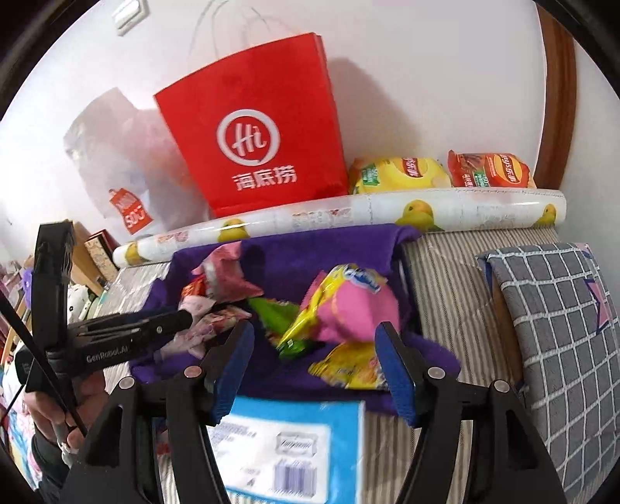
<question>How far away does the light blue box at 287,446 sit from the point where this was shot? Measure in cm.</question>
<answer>12.9cm</answer>
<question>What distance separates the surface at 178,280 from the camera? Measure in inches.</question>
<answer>12.4in</answer>
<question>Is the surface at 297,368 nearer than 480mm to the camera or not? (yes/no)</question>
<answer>yes</answer>
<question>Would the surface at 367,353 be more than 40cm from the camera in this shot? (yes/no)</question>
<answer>no</answer>
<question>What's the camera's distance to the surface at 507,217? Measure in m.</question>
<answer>0.254m</answer>
